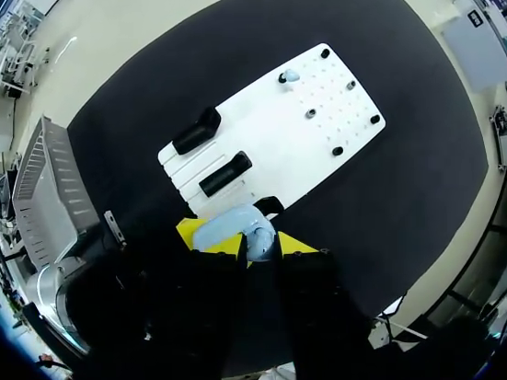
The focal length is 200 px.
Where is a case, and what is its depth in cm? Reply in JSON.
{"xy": [224, 224], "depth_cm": 10.5}
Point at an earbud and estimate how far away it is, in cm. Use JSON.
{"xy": [259, 244], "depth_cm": 10.7}
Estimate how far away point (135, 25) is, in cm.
24.5
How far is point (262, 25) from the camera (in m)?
0.252
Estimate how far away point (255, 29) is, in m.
0.251
